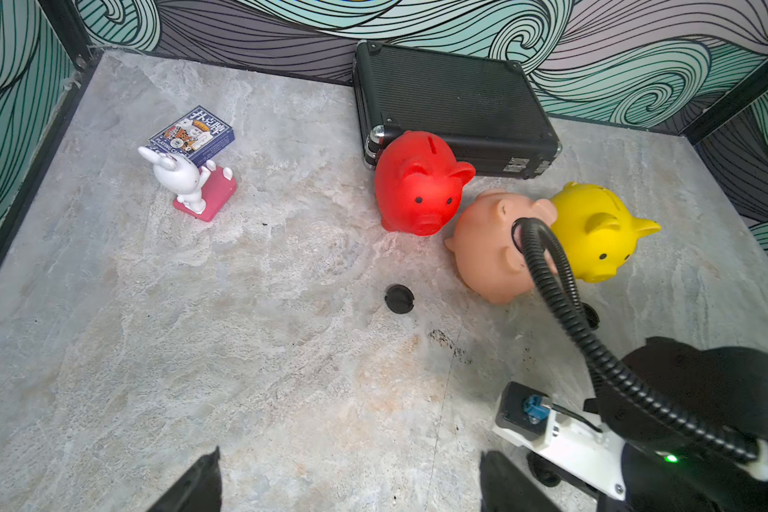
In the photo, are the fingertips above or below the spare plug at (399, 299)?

Below.

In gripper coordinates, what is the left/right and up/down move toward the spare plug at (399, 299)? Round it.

Right: 6 centimeters; down: 10 centimeters.

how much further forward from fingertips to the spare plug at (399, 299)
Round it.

27 centimeters.

